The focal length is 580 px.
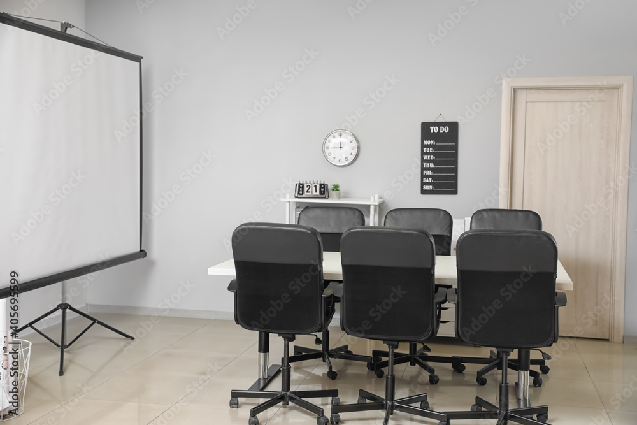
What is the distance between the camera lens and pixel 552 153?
4.72 meters

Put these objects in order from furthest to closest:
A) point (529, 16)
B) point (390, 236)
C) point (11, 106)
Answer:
point (529, 16), point (11, 106), point (390, 236)

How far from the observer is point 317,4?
502cm

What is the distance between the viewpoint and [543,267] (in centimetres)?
267

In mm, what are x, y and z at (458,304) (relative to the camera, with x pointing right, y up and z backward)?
(700, -461, -2887)

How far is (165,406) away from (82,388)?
64 cm

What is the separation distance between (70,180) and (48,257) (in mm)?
578

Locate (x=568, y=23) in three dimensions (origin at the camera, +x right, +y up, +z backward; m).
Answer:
(1.99, 1.50, -4.61)

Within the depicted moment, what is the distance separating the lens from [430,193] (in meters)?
4.93

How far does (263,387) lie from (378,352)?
0.84 metres

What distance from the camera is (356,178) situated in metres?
5.05

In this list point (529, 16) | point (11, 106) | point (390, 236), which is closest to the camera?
point (390, 236)

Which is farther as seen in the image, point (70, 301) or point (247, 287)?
point (70, 301)

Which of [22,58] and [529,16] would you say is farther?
[529,16]

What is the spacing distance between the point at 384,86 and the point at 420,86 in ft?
1.00

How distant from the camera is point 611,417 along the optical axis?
3.17 m

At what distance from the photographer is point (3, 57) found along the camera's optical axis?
351 cm

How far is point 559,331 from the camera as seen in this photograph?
4840 millimetres

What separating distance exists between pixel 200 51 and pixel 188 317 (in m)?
2.44

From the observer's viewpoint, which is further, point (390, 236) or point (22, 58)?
point (22, 58)

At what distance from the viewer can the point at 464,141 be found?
486cm

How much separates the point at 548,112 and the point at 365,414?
2.93 metres

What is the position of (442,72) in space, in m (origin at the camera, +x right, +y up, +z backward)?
(1.04, 1.17, -4.85)
